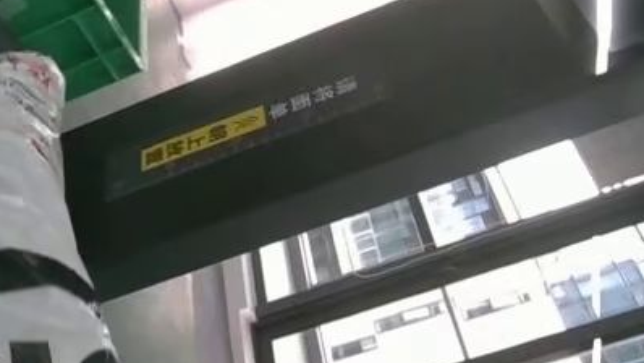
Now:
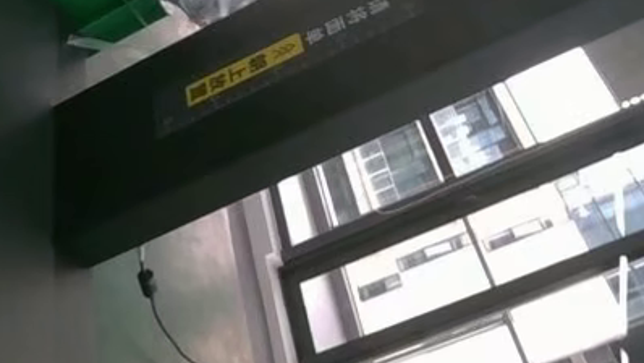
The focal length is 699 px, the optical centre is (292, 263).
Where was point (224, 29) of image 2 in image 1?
[190, 93]
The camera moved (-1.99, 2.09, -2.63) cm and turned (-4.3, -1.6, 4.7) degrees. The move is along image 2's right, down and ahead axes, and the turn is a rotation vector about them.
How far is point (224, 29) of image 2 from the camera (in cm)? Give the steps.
Match in image 1: (190, 93)
Lens distortion: small
Without the rotation = (190, 93) rotated by (4.3, 1.6, -4.7) degrees = (192, 46)
Parallax in x = 192 − 224 = -32 px
Pixels from centre = 192 − 292 = -100 px
Depth = (focal length × move right − pixels from centre × move ahead) ÷ parallax = (699 × (-1.99) − (-100) × (-2.63)) ÷ (-32) = (-1391.01 − 263) ÷ (-32) = -1654.01 ÷ (-32) = 51.7 cm
